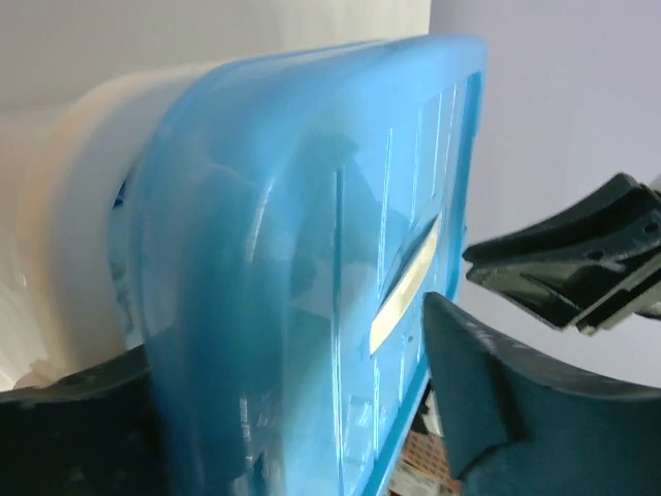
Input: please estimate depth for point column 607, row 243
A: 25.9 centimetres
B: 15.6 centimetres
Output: A
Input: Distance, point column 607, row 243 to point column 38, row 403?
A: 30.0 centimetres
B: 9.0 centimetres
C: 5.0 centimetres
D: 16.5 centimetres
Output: A
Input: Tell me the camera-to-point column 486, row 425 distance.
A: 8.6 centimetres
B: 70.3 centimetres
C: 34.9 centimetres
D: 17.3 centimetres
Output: A
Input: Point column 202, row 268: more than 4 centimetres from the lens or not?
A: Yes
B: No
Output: A
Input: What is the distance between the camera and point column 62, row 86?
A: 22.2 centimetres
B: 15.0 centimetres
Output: A
